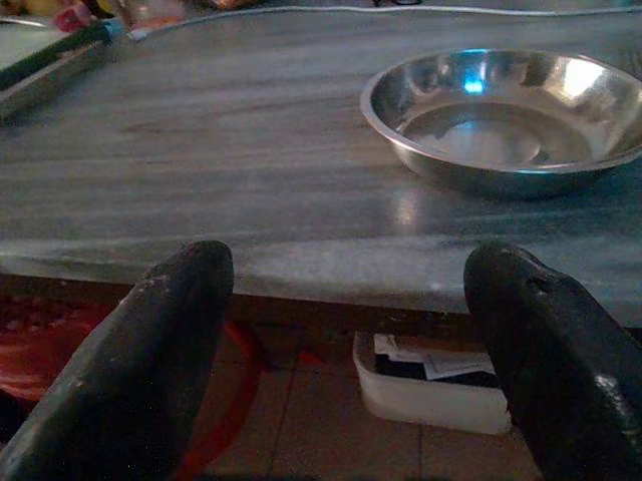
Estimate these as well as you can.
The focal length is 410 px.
> Estimate how far the spot at pixel x=543, y=335 lies from the bowl near x=502, y=120 in the physical scene. I need it in mm. Reply in plain English.
The bowl near x=502, y=120 and the spot at pixel x=543, y=335 are 211 millimetres apart.
> Between the spot at pixel x=543, y=335 and the bowl near x=502, y=120, which is at greater depth? Reply in plain English.
Looking at the spot at pixel x=543, y=335 and the bowl near x=502, y=120, the one further back is the bowl near x=502, y=120.
> Which lies at a shorter distance from the camera: the spot at pixel x=306, y=68 or the spot at pixel x=421, y=274? Reply in plain English.
When the spot at pixel x=306, y=68 and the spot at pixel x=421, y=274 are compared by distance to the camera, the closer is the spot at pixel x=421, y=274.
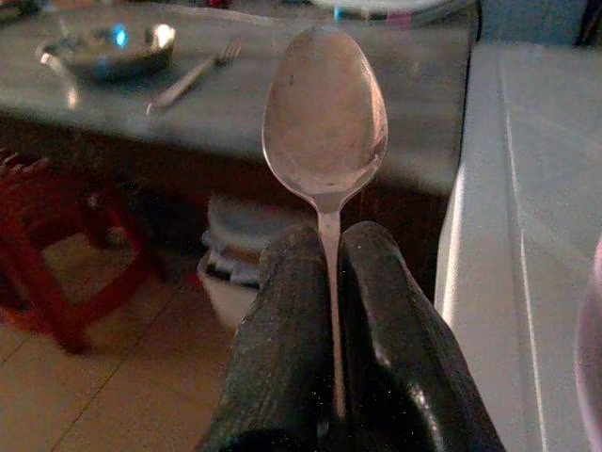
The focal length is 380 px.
> Estimate how far the fork near x=194, y=73 lies from the spoon near x=324, y=119 in the physical scene. I need it in mm. Reply in plain English.
The spoon near x=324, y=119 and the fork near x=194, y=73 are 391 millimetres apart.
> Between the fork near x=194, y=73 and the spot at pixel x=494, y=172, which is at greater depth? Reply in plain English.
Looking at the fork near x=194, y=73 and the spot at pixel x=494, y=172, the one further back is the fork near x=194, y=73.
> Which lies at a shorter distance from the camera: the spot at pixel x=504, y=175 or the spot at pixel x=335, y=184? Reply in plain English.
When the spot at pixel x=504, y=175 and the spot at pixel x=335, y=184 are compared by distance to the camera, the closer is the spot at pixel x=335, y=184.
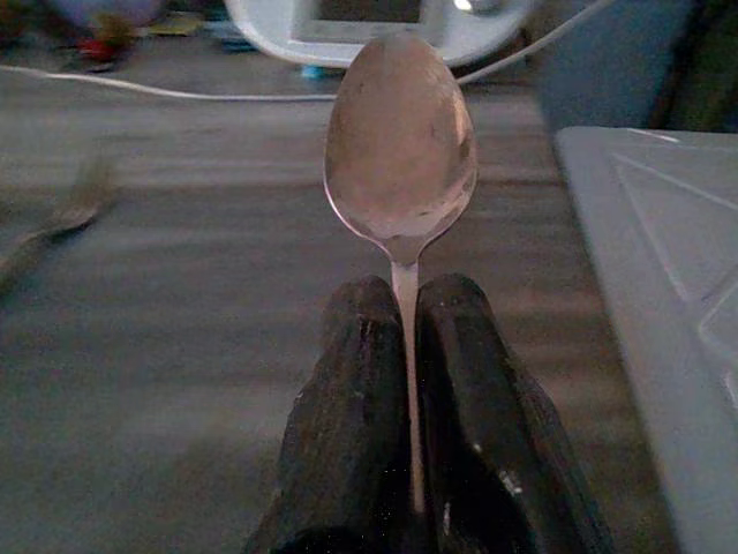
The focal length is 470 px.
> Estimate how far the spot at pixel x=592, y=297 lies from the metal spoon near x=400, y=150 in the physical scene. I need it in mm. Reply in plain English.
The metal spoon near x=400, y=150 and the spot at pixel x=592, y=297 are 116 millimetres apart.
> Between the spot at pixel x=147, y=332 and the metal spoon near x=400, y=150, which is at greater depth? Reply in plain English.
Looking at the spot at pixel x=147, y=332 and the metal spoon near x=400, y=150, the one further back is the spot at pixel x=147, y=332.
> Which lies at a shorter distance from the camera: the spot at pixel x=104, y=217 or the spot at pixel x=134, y=388? Reply in plain English.
When the spot at pixel x=104, y=217 and the spot at pixel x=134, y=388 are compared by distance to the camera, the closer is the spot at pixel x=134, y=388.
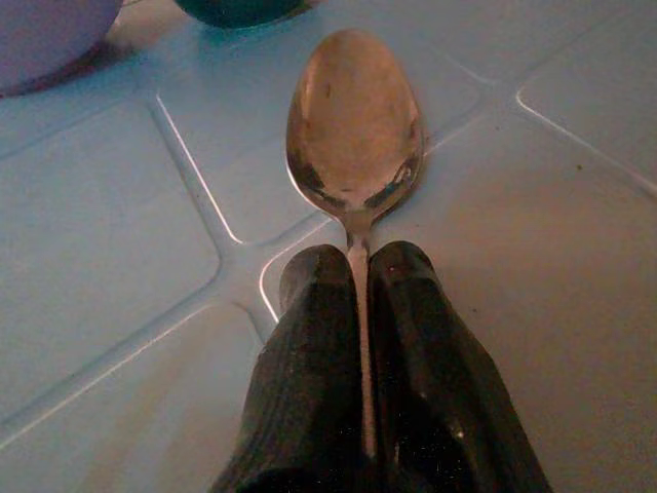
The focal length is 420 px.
> Estimate how far the spot at pixel x=88, y=347 lies from the spoon near x=353, y=123 in the physical scene. I need it in mm. Reply in plain English.
The spoon near x=353, y=123 and the spot at pixel x=88, y=347 are 98 millimetres apart.
> Between the spot at pixel x=557, y=287 and the spot at pixel x=433, y=91, which is at greater depth? Reply in plain English.
Looking at the spot at pixel x=557, y=287 and the spot at pixel x=433, y=91, the one further back is the spot at pixel x=433, y=91.
> Which lies at a shorter distance from the camera: the spot at pixel x=504, y=29 or the spoon near x=353, y=123? Reply in plain English.
When the spot at pixel x=504, y=29 and the spoon near x=353, y=123 are compared by distance to the camera, the closer is the spoon near x=353, y=123.
